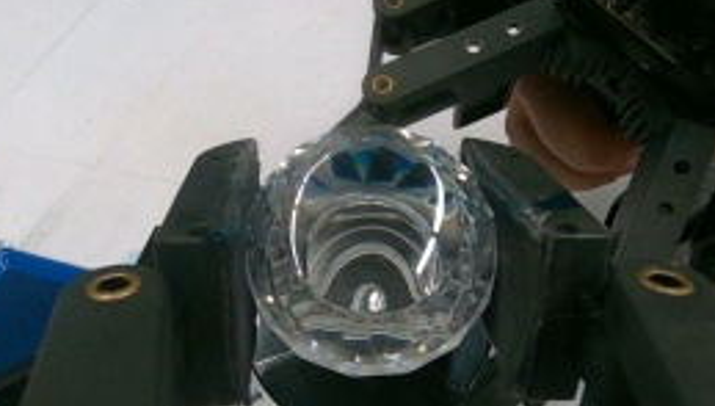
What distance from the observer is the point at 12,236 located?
26.0 cm

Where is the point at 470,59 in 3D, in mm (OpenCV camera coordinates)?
(27, -34, 145)

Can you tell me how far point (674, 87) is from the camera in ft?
0.463

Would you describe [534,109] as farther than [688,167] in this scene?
Yes

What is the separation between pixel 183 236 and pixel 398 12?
0.095 metres

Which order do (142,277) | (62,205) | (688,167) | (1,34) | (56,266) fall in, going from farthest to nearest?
(1,34) > (62,205) > (56,266) > (688,167) > (142,277)

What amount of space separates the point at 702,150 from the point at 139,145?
0.825 ft

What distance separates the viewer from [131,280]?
0.249 ft

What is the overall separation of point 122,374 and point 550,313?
0.053 meters

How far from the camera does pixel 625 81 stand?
149mm

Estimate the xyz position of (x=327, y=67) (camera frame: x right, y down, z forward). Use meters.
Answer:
(-0.018, -0.079, 0.354)

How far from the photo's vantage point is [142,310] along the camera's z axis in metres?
0.070

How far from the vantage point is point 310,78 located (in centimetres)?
34.6

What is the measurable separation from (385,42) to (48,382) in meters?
0.121

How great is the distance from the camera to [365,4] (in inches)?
15.77

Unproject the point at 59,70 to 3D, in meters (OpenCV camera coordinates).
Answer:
(-0.172, -0.076, 0.339)

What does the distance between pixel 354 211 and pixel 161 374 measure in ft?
0.135

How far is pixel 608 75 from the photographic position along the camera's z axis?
153 millimetres

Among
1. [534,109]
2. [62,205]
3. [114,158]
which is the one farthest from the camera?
[114,158]

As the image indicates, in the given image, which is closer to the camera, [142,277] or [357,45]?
[142,277]

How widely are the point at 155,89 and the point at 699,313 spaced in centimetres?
31.2

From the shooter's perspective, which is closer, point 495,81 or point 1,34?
point 495,81

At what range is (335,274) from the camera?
0.090 meters
